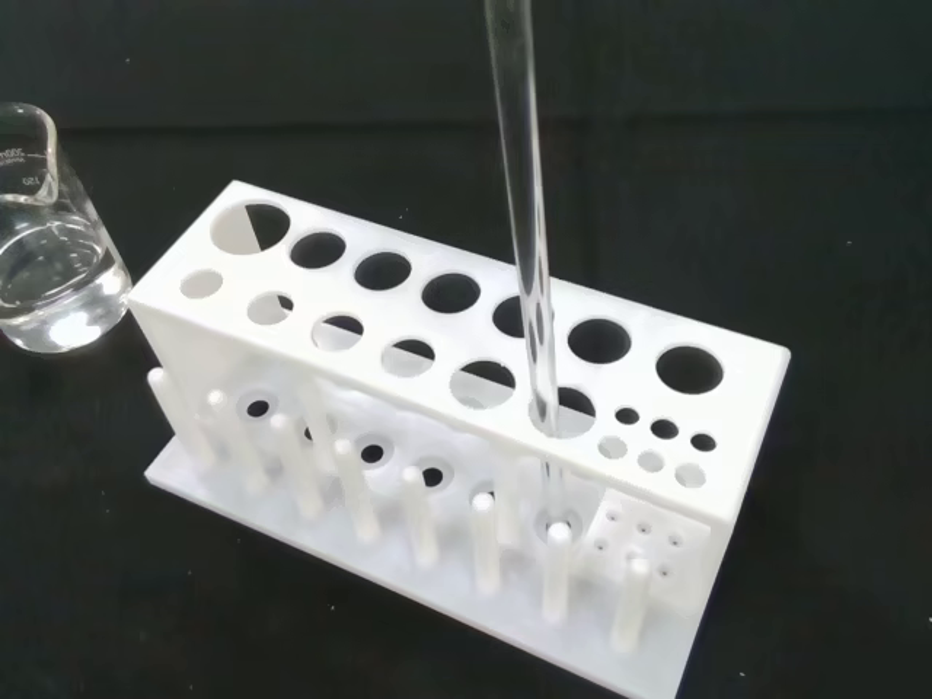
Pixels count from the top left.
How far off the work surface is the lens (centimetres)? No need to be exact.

33 cm

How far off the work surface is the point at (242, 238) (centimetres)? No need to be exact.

7 cm

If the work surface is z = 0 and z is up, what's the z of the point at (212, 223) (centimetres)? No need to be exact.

9 cm

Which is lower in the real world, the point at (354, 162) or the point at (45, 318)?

the point at (354, 162)

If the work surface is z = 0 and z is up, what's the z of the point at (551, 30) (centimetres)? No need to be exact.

0 cm

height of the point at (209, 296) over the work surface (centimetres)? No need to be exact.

9 cm

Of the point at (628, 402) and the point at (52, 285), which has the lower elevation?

the point at (52, 285)

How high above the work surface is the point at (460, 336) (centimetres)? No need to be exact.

9 cm

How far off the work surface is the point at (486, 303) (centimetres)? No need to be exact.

9 cm

